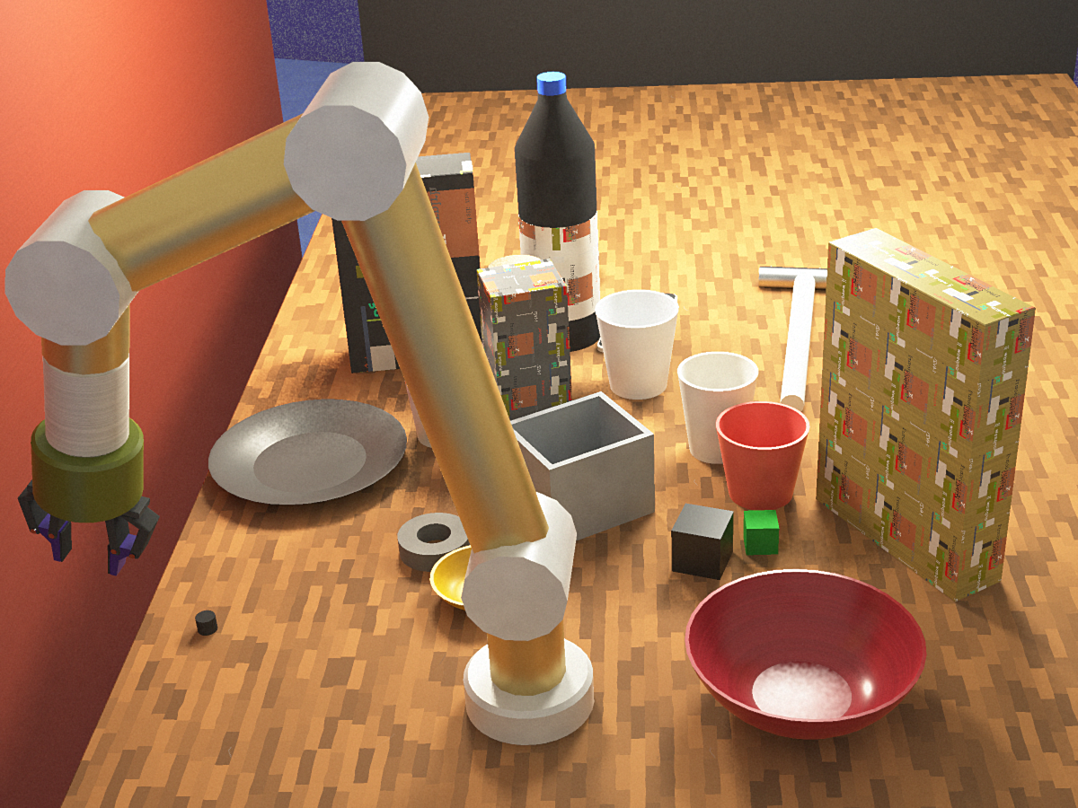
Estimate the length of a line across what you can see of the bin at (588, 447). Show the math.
Actual span ≈ 12.9 cm
Opposite edges: (572, 401), (617, 525)
Apparent span = √((617 - 572)² + (525 - 401)²) = 132 px
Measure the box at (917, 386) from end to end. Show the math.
Actual span ≈ 27.7 cm
Opposite edges: (896, 557), (934, 257)
Apparent span = √((934 - 896)² + (557 - 257)²) = 302 px
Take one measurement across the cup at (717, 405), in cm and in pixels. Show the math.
Actual span ≈ 11.3 cm
Opposite edges: (717, 352), (717, 463)
Apparent span = 463 - 352 = 111 px
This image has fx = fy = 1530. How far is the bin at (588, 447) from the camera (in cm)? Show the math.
Distance from the camera = focal length × actual span / apparent span = 1530 × 12.9 / 132 = 149.5 cm
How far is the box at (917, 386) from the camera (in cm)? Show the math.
Distance from the camera = focal length × actual span / apparent span = 1530 × 27.7 / 302 = 140.3 cm
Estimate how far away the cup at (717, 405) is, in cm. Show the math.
Distance from the camera = focal length × actual span / apparent span = 1530 × 11.3 / 111 = 155.8 cm
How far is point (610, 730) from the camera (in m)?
1.210
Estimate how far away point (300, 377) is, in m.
1.734
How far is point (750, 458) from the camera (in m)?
1.422
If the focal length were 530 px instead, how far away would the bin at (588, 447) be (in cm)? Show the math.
Distance from the camera = focal length × actual span / apparent span = 530 × 12.9 / 132 = 51.8 cm
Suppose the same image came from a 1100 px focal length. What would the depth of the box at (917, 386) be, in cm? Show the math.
Distance from the camera = focal length × actual span / apparent span = 1100 × 27.7 / 302 = 100.9 cm
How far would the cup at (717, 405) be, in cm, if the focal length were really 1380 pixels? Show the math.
Distance from the camera = focal length × actual span / apparent span = 1380 × 11.3 / 111 = 140.5 cm
